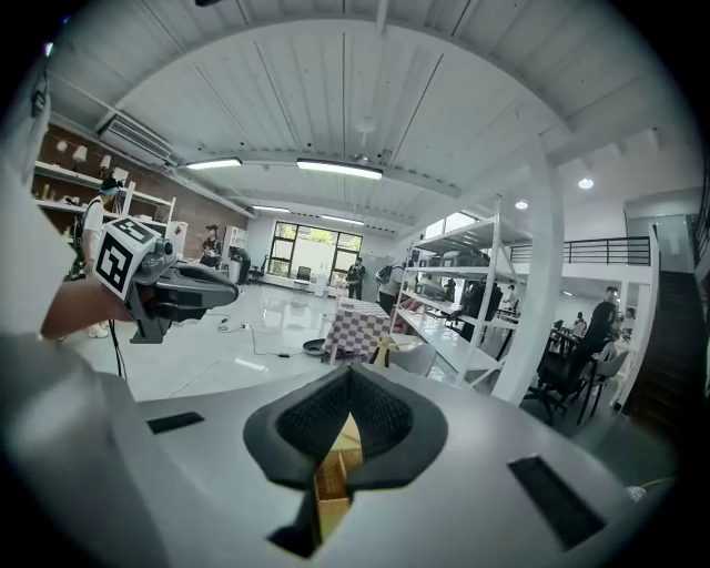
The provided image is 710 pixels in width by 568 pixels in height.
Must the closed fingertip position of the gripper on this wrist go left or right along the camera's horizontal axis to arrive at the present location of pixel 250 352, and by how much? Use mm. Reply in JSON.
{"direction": "left", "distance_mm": 1249}

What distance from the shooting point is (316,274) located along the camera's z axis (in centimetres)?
524.8

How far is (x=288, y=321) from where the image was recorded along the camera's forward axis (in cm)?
302.5

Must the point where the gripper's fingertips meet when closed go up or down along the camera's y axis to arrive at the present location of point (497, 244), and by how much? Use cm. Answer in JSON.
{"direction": "up", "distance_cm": 32.5}

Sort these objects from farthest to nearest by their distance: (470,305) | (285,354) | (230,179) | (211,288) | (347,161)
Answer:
(230,179), (347,161), (285,354), (470,305), (211,288)

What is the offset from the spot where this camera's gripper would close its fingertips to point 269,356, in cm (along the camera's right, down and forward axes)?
(-101.0, 86.5, 168.6)

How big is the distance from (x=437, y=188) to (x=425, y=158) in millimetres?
581

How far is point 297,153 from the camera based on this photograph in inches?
83.70

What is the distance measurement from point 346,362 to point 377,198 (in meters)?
3.249

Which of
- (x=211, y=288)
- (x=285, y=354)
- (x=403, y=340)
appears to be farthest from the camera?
(x=403, y=340)

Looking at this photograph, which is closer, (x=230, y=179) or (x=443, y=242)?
(x=443, y=242)

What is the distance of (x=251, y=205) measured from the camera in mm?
4498

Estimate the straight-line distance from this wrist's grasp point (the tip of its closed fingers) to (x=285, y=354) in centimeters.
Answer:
217.4

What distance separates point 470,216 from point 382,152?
6.273m

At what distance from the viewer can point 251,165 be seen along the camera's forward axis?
2.571 metres

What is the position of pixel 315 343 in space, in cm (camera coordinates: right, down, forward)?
(-53.8, 89.4, 226.6)

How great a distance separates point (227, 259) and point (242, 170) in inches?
113.84

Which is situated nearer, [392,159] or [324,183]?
[392,159]

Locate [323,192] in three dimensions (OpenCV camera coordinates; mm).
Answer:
(-693, -2032, 3570)

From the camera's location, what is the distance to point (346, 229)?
16.515ft

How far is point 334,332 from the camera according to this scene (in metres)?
1.794

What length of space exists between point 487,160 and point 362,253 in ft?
13.572

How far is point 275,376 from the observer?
4.910 ft

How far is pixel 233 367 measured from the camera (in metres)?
1.400

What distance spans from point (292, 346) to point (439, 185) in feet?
10.730

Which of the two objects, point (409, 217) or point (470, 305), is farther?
point (409, 217)

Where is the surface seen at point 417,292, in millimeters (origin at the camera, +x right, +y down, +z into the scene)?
(940, 173, 2359)
